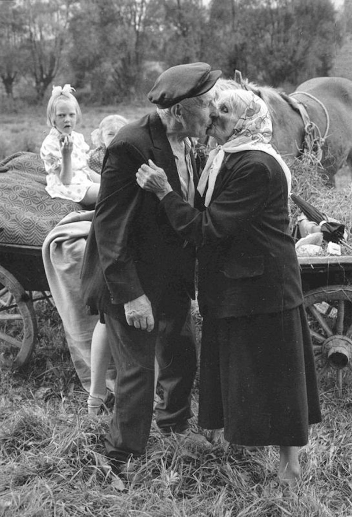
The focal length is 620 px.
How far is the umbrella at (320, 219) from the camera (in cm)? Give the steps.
Edges: (291, 193), (347, 245)
Actual size ≈ 40.8 cm
Size in the image = √((347 − 291)² + (245 − 193)²) = 76 px
Depth = focal length × actual size ÷ size in the image = 620 × 40.8 ÷ 76 = 332.8 cm
